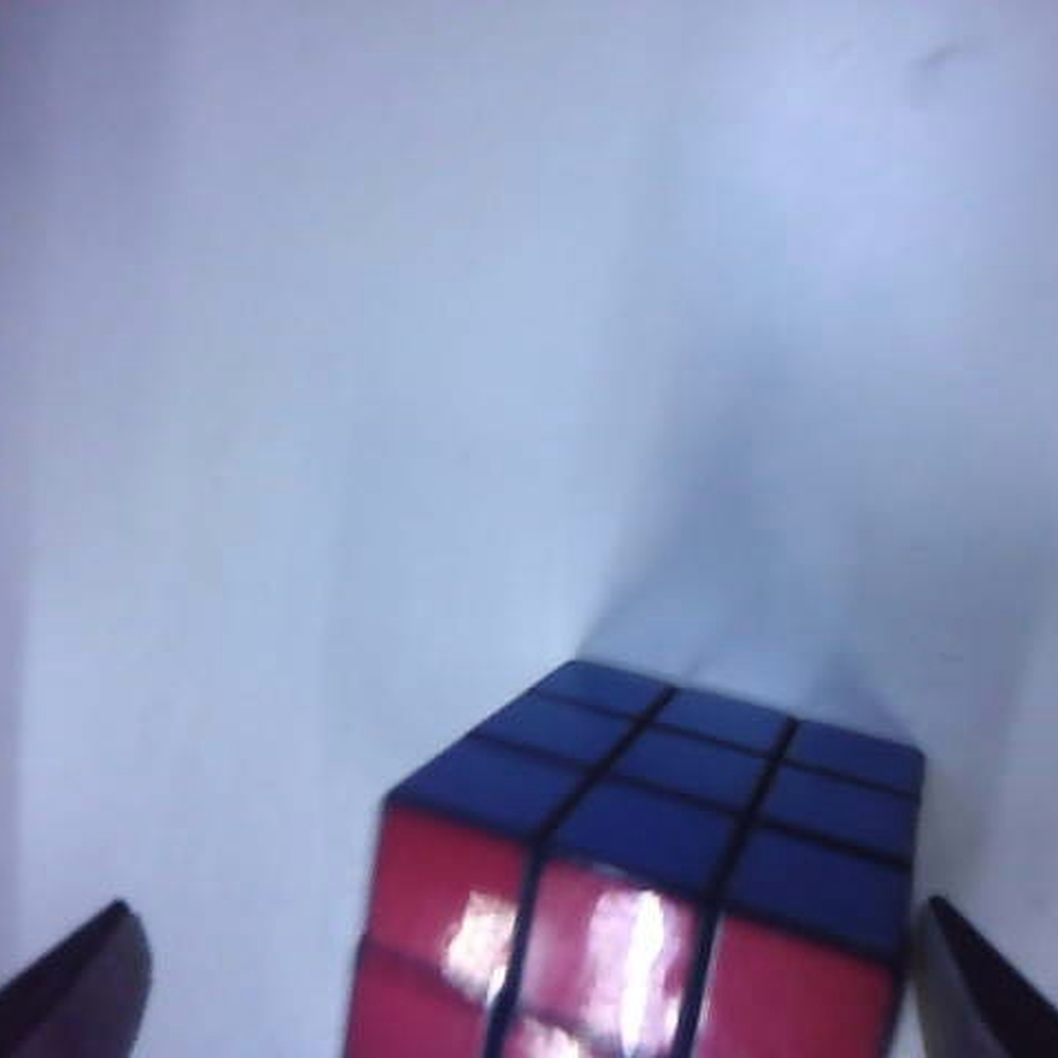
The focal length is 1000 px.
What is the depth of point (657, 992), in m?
0.103
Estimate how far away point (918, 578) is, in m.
0.148
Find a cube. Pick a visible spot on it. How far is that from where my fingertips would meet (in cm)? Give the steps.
Where the fingertips would meet: at (529, 916), depth ≈ 9.6 cm
Cube: at (642, 869), depth ≈ 10.4 cm
Forward = object depth − fingertip depth = 10.4 − 9.6 = 0.8 cm
Right of the fingertips ≈ 1.1 cm
Down from the fingertips ≈ -0.2 cm
Straight-line distance = √(forward² + right² + down²) = √(0.8² + 1.1² + (-0.2)²) = 1.4 cm
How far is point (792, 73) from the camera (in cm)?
14.6
